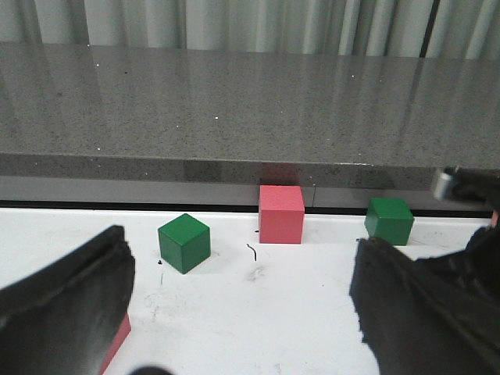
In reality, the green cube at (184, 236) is 7.4 centimeters wide.
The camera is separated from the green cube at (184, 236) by 47.4 centimeters.
